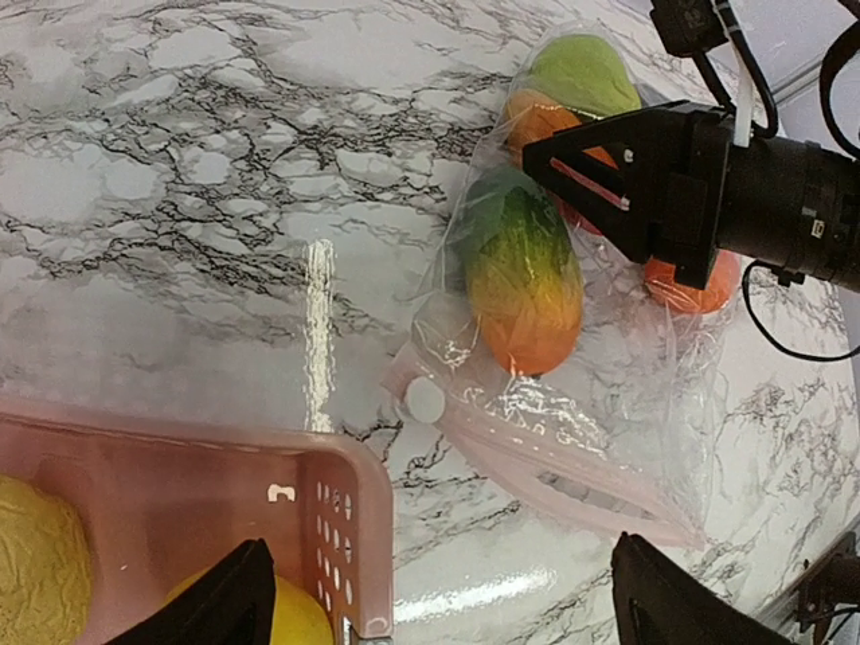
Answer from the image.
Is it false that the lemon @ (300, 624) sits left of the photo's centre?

no

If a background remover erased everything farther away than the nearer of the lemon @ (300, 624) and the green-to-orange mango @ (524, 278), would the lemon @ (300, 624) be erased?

no

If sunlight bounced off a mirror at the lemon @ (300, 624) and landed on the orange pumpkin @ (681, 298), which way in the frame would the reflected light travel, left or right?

right

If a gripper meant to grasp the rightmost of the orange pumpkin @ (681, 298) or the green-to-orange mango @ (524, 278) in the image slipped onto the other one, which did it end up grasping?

the green-to-orange mango

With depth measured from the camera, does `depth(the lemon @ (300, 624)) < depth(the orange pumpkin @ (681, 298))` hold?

yes

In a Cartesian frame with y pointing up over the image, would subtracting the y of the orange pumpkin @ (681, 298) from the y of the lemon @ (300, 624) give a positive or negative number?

negative

